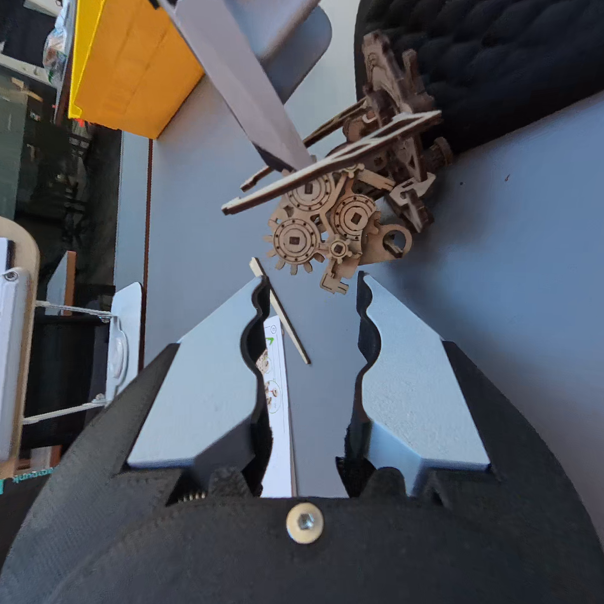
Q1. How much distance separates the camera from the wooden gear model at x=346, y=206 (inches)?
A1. 4.8 inches

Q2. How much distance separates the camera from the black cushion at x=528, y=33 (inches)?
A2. 4.3 inches

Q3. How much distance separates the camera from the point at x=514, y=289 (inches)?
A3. 4.8 inches

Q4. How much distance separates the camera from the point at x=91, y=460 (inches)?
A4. 2.6 inches

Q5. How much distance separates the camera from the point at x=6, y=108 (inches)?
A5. 138.2 inches

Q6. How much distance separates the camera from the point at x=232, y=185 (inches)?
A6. 11.8 inches

